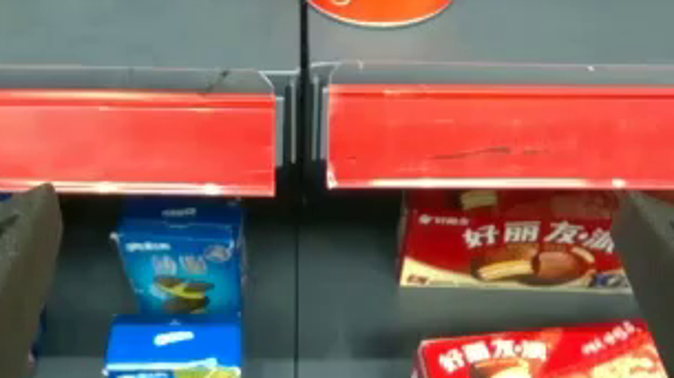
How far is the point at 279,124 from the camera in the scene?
27.2cm

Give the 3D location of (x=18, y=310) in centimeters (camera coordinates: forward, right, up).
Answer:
(9.8, -4.5, -1.7)

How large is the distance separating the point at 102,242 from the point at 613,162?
553 millimetres

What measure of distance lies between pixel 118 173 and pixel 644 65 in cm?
20.5

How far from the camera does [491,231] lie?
650 mm

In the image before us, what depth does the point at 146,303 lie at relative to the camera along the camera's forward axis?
63.0 centimetres

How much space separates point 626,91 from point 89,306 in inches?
21.22

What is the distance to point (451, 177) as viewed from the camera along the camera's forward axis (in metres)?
0.28

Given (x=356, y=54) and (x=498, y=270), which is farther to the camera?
(x=498, y=270)

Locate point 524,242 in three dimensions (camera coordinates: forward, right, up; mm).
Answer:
(657, 168, -48)

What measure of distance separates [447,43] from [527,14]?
0.04 m

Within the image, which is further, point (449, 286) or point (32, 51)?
point (449, 286)

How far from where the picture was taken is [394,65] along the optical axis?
0.906 ft

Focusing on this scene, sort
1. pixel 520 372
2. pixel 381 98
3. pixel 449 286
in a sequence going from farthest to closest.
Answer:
1. pixel 449 286
2. pixel 520 372
3. pixel 381 98

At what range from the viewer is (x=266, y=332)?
0.66 meters

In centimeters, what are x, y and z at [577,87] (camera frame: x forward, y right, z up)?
(27.7, 8.9, 3.8)

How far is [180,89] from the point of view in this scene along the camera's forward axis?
0.882ft

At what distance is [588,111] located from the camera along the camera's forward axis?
10.91 inches

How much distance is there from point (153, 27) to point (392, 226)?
19.01 inches

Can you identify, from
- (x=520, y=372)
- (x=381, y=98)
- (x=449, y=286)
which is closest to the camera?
(x=381, y=98)

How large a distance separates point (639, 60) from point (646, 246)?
18.7 centimetres

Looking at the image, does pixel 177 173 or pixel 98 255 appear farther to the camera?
pixel 98 255

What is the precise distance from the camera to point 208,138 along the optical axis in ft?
0.89
